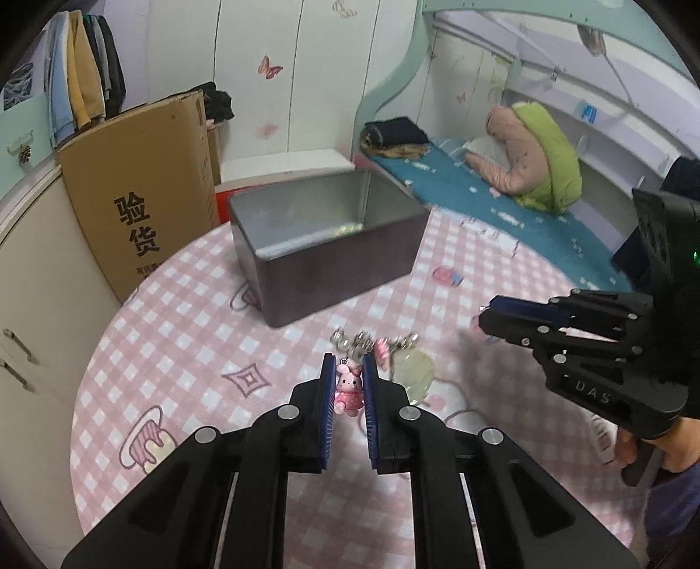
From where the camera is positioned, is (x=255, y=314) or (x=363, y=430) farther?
(x=255, y=314)

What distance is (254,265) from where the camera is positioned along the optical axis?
15.9 cm

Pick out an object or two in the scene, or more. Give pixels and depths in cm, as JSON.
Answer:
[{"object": "pink bunny charm", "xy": [348, 390], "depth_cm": 11.9}]

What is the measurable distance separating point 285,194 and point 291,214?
24 millimetres

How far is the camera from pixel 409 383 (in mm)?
168

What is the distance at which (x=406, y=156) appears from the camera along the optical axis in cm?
128.3

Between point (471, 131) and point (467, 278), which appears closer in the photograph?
point (467, 278)

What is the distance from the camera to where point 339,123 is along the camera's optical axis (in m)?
1.31

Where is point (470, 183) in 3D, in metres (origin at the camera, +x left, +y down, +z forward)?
(-0.611, -0.567, 1.216)

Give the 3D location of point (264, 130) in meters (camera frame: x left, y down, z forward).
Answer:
(0.459, -0.862, 1.190)

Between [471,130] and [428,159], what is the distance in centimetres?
65.8

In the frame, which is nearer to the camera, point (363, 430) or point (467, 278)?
point (363, 430)

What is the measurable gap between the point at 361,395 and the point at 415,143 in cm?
147.3

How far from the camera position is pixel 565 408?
0.537 feet

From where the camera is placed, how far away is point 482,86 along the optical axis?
4.303 ft

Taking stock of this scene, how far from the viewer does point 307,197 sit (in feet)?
0.79

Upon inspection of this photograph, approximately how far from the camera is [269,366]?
0.575 feet

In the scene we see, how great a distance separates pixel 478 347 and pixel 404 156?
4.364ft
